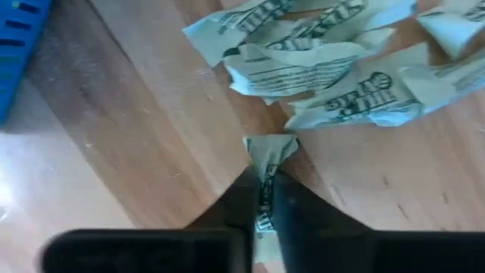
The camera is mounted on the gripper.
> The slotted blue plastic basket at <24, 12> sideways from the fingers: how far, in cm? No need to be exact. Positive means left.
+8
